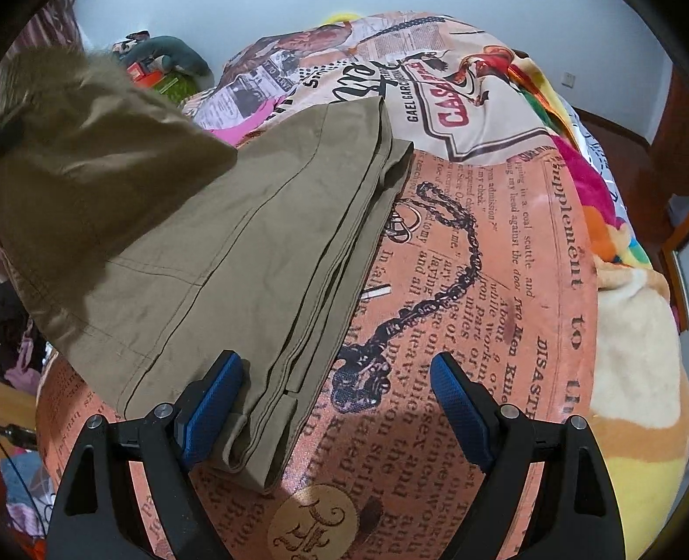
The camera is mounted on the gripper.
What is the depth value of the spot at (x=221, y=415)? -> The photo places the spot at (x=221, y=415) at a depth of 3.2 in.
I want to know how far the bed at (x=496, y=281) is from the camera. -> The camera's distance to the bed at (x=496, y=281) comes out to 6.4 in.
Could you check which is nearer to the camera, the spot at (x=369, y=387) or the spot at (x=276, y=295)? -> In this photo, of the spot at (x=369, y=387) and the spot at (x=276, y=295), the one closer to the camera is the spot at (x=369, y=387).
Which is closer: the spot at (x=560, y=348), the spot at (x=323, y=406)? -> Of the spot at (x=560, y=348) and the spot at (x=323, y=406), the lower depth value goes to the spot at (x=323, y=406).
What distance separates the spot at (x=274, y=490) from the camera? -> The camera's distance to the spot at (x=274, y=490) comes out to 3.1 in.
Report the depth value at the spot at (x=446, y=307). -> Along the camera's viewing axis, the spot at (x=446, y=307) is 5.6 in out.
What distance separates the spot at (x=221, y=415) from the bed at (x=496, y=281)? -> Straight-line distance, the spot at (x=221, y=415) to the bed at (x=496, y=281): 6.9 in.
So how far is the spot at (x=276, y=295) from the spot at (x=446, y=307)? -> The spot at (x=276, y=295) and the spot at (x=446, y=307) are 3.6 in apart.
